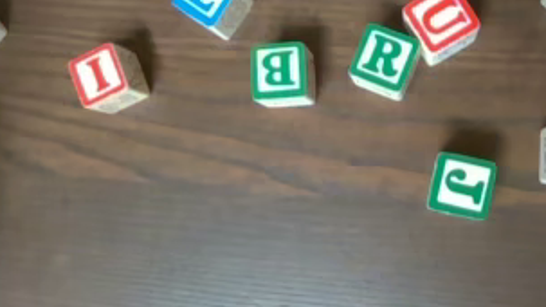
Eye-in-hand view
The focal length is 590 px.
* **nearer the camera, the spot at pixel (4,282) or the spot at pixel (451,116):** spot at pixel (451,116)
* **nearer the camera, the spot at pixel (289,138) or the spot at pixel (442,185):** spot at pixel (442,185)
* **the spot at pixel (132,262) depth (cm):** 37
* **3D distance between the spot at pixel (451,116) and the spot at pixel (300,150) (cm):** 9
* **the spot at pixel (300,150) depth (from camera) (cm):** 34
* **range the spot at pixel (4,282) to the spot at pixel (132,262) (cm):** 9
